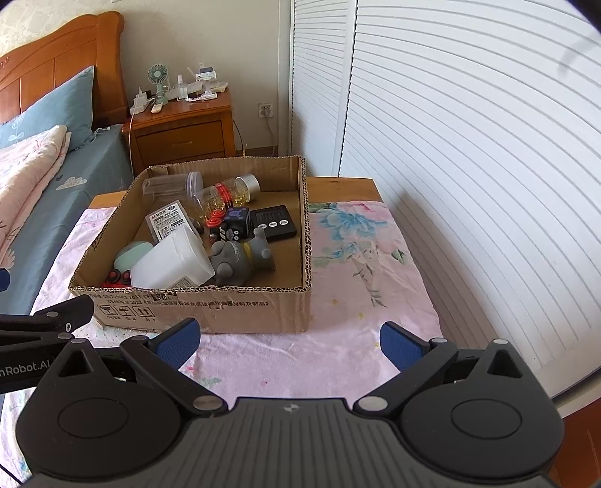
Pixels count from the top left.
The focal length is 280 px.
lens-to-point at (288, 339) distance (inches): 11.0
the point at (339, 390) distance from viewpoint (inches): 9.6
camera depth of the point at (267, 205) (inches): 16.1
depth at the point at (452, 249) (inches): 16.7
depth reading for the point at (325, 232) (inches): 15.3
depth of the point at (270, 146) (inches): 62.4
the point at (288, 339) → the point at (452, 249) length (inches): 13.0
